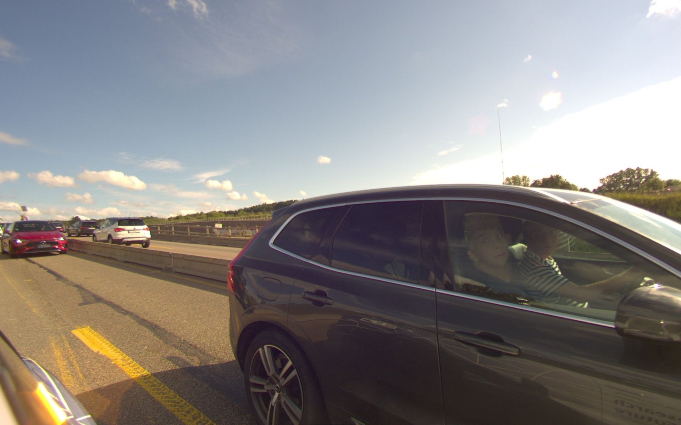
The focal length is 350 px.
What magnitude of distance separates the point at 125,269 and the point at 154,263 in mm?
833

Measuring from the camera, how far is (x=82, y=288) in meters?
7.61

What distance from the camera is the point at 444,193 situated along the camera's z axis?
3.01m

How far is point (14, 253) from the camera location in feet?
47.1

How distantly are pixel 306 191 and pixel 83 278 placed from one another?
29.1ft

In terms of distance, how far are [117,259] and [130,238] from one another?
339cm

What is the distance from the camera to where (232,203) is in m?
2.98

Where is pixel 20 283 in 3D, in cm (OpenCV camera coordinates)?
(-737, 163, 827)

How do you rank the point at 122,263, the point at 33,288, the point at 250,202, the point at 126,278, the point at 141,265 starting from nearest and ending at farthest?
the point at 250,202, the point at 33,288, the point at 126,278, the point at 141,265, the point at 122,263

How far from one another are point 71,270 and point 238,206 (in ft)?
32.8

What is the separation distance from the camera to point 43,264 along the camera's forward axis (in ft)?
38.8

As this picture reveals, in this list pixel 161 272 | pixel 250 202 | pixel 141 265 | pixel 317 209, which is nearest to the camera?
pixel 317 209

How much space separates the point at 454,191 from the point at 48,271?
11.9m

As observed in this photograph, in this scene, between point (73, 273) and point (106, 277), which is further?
point (73, 273)

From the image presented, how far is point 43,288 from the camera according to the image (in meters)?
7.72

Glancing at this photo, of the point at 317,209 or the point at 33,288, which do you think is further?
the point at 33,288

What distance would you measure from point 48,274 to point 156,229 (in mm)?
6741

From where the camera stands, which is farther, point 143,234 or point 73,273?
point 143,234

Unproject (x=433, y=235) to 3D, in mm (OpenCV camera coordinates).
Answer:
(732, 176, 2621)

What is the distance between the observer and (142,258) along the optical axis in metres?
11.2

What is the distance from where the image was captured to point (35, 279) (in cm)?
902

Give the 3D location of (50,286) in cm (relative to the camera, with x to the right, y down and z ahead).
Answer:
(-636, 164, 790)

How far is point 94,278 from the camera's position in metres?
8.89
